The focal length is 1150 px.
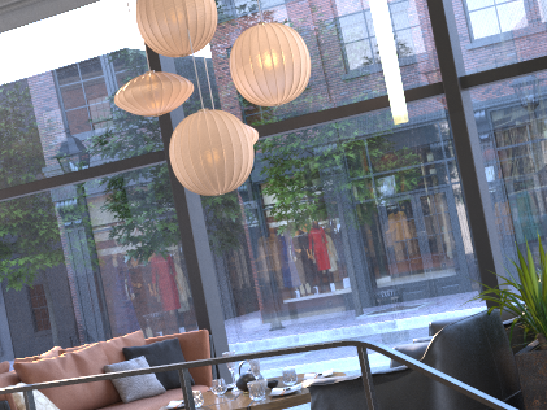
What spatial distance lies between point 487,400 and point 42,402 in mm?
3607

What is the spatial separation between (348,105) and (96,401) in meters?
2.51

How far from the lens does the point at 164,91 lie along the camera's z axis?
651 centimetres

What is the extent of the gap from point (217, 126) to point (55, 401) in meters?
2.16

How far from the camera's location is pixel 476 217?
23.4 ft

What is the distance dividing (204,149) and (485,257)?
201 centimetres

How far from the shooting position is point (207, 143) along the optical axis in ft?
20.3

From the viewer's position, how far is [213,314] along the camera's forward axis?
318 inches

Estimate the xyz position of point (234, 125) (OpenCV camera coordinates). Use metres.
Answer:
(-0.21, -0.44, 6.29)

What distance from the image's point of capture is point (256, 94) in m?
6.53

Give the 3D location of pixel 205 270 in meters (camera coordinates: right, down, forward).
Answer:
(-0.48, 0.46, 8.09)

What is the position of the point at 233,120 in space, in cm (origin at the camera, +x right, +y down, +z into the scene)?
(-22, -47, 633)

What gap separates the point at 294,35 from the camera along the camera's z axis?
6550 mm

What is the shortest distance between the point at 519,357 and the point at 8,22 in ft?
16.7

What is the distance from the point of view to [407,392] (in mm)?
5079

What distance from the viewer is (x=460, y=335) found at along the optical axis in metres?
5.15

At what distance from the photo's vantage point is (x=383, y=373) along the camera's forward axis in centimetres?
512
